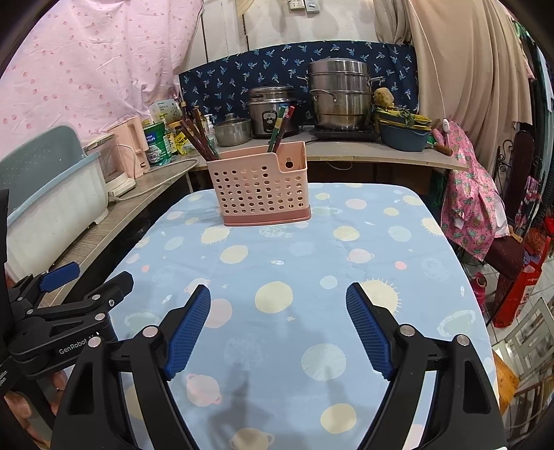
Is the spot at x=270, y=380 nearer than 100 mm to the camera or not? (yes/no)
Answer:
no
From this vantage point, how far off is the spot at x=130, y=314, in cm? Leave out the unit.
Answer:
27.2
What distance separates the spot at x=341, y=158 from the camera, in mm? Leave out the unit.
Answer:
659
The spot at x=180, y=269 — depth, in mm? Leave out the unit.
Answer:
351
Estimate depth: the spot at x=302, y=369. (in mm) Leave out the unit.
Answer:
196
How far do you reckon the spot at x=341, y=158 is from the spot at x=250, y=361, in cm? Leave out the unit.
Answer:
64.2
